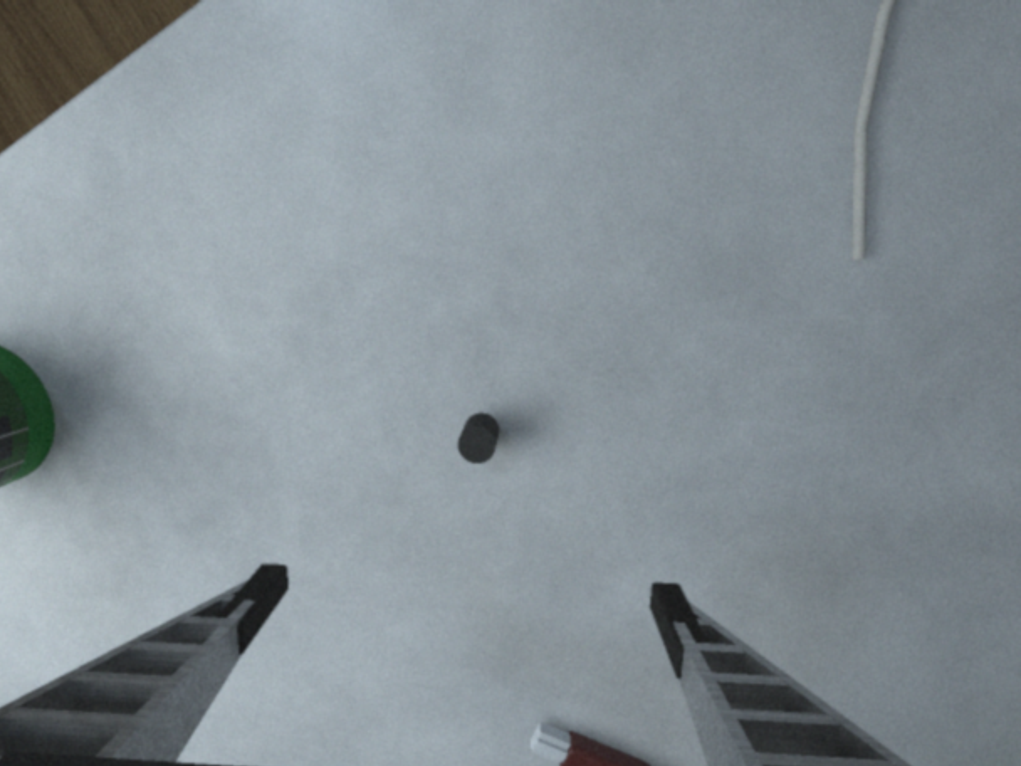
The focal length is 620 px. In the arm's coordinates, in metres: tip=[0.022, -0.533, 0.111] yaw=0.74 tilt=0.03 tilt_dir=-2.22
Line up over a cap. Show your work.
Cap: at (479, 439)
Spot straight below the gripper: (495, 450)
Gap right in the image ≈ -0.005 m
Gap up in the image ≈ 0.011 m
Image right, in the arm's axes = (cos(yaw), sin(yaw)) = (cos(0.74), sin(0.74)) = (0.738, 0.674)
Image up, in the arm's axes = (-sin(yaw), cos(yaw)) = (-0.674, 0.738)
Move = gap right × image right + gap up × image up = -0.005 × (0.738, 0.674) + 0.011 × (-0.674, 0.738) = (-0.011, 0.005) m
Target = tip + move = (0.022, -0.533) + (-0.011, 0.005) = (0.011, -0.528) m
Distance to move = √((-0.011)² + 0.005²) = 0.012 m
Lined up before moving (within 0.02 m)? 0.012 < 0.02, so yes
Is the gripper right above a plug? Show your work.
Plug: at (591, 760)
Spot straight below the gripper: (495, 450)
Gap right in the image ≈ 0.047 m
Gap up in the image ≈ -0.139 m
Image right, in the arm's axes = (cos(yaw), sin(yaw)) = (cos(0.74), sin(0.74)) = (0.738, 0.674)
Image up, in the arm's axes = (-sin(yaw), cos(yaw)) = (-0.674, 0.738)
Move = gap right × image right + gap up × image up = 0.047 × (0.738, 0.674) + (-0.139) × (-0.674, 0.738) = (0.128, -0.071) m
Target = tip + move = (0.022, -0.533) + (0.128, -0.071) = (0.150, -0.604) m
Distance to move = √(0.128² + (-0.071)²) = 0.146 m
Lined up (within 0.02 m)? 0.146 ≥ 0.02, so no
